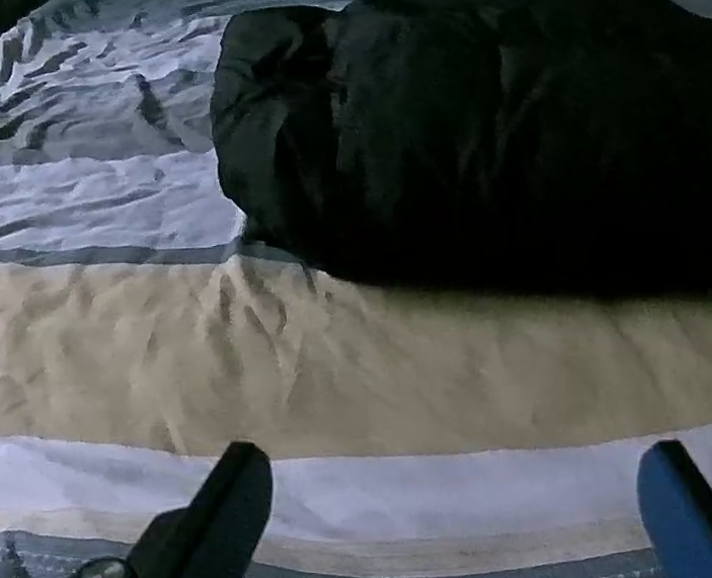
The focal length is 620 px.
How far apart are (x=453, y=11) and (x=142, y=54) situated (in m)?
0.700

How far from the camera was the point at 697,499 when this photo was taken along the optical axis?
3.59 inches

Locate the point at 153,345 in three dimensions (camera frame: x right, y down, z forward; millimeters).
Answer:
(-152, 42, 448)

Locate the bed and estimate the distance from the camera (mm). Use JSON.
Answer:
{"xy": [61, 331], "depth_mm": 460}

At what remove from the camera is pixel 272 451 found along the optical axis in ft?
1.217

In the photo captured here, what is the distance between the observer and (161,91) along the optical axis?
83.7 cm

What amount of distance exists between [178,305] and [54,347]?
0.354ft

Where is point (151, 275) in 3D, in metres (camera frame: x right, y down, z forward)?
(-0.173, -0.011, 0.508)

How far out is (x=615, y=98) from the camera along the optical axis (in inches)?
15.67

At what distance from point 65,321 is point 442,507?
0.329 metres

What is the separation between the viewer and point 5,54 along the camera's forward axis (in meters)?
1.029

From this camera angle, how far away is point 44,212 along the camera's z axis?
60.0cm

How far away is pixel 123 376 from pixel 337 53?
314mm

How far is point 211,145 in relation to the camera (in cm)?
69.2

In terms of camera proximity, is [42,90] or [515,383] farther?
[42,90]

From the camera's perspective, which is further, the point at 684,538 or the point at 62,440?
the point at 62,440

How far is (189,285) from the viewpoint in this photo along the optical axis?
497 mm

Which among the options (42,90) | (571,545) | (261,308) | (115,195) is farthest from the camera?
(42,90)
